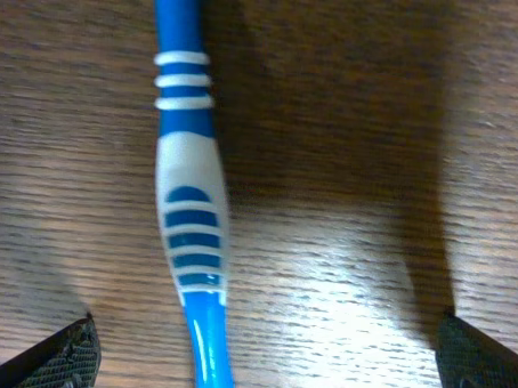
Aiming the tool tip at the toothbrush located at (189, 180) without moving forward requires 0.5 inches to the left and 1.9 inches up.
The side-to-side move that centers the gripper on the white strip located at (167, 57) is 0.6 inches to the left.
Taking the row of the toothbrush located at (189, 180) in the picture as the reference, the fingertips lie below it.
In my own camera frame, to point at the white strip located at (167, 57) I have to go up.
